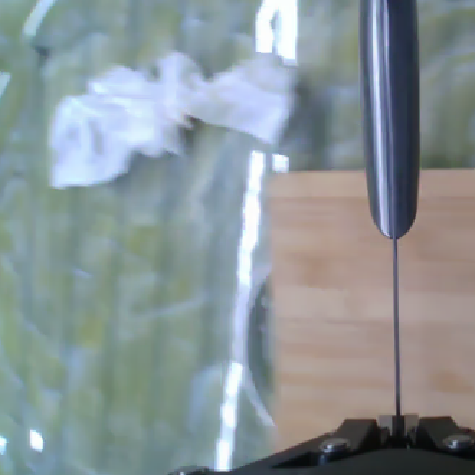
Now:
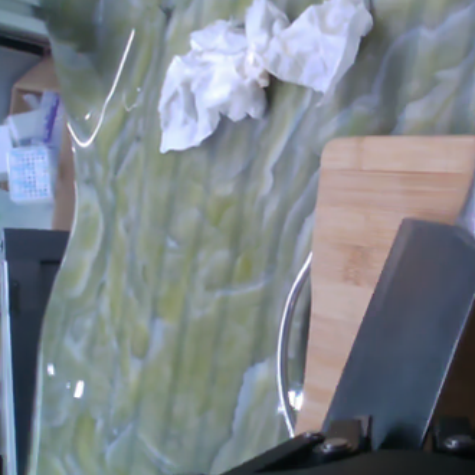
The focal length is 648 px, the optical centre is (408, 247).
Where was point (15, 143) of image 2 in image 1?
out of view
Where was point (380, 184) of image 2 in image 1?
[329, 208]
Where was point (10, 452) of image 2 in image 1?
out of view
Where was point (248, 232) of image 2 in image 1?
[180, 256]
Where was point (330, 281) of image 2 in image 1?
[289, 288]
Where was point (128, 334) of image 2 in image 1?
[34, 369]
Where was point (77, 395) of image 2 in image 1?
out of view
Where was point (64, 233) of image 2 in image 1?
out of view
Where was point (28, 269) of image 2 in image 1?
out of view
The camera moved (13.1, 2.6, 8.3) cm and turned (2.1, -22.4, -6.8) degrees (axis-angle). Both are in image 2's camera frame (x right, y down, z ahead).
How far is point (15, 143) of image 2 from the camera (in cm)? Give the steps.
Match in image 1: out of view, so can't triangulate
Estimated depth ≈ 180.1 cm
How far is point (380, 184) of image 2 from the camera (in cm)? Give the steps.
Match in image 1: (329, 208)
Lens distortion: small
Without the rotation = (329, 208) rotated by (-2.1, 22.4, 6.8) degrees = (590, 237)
Shift in x = 590 - 380 = 210 px
Pixels from centre = 590 - 408 = 182 px
Depth = (focal length * move right - pixels from centre * move ahead) / shift = (648 * 13.1 - 182 * 8.3) / 210 = (8488.8 - 1510.6) / 210 = 6978.2 / 210 = 33.2 cm
